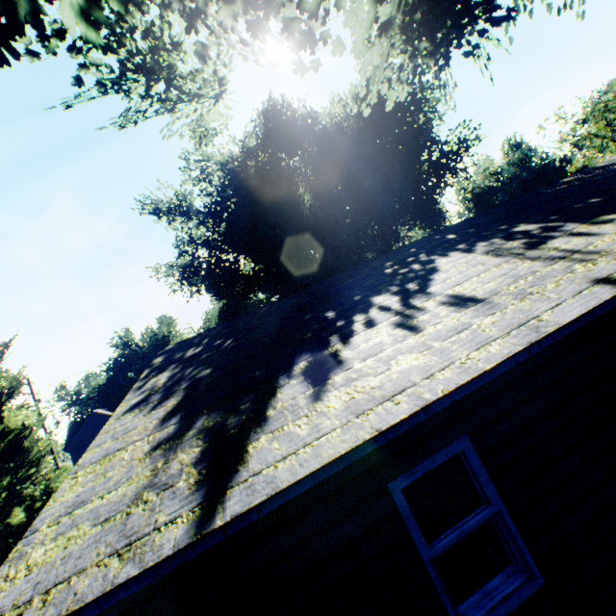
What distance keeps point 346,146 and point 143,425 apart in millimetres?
20302

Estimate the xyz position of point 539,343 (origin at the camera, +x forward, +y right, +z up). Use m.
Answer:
(2.32, 1.75, -0.26)

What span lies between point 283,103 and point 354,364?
2246 cm

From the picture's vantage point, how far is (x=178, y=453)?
8.33 ft

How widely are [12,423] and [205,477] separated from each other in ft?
55.7

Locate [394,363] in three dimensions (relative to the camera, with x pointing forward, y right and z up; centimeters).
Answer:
(264, 74, -47)

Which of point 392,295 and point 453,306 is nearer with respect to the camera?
point 453,306

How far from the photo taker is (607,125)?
43.9 m

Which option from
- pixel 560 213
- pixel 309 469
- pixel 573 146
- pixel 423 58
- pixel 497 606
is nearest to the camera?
pixel 309 469

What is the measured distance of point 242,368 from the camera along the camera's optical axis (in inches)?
160

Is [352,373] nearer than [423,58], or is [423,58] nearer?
[352,373]

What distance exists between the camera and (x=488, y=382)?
11.5ft

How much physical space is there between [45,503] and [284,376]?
1274cm

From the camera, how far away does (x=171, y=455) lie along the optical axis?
2551 millimetres

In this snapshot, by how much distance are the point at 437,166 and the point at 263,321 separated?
18869mm

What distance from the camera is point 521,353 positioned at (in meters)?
2.28

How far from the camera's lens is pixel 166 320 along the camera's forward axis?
234 ft

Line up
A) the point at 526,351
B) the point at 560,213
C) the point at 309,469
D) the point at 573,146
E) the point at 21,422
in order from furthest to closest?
the point at 573,146
the point at 21,422
the point at 560,213
the point at 526,351
the point at 309,469

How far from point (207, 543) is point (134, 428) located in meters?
2.19

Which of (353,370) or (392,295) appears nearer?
(353,370)

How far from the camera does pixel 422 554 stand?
118 inches

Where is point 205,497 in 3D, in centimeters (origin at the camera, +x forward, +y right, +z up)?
(191, -64, -117)

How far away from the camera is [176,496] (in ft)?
6.64
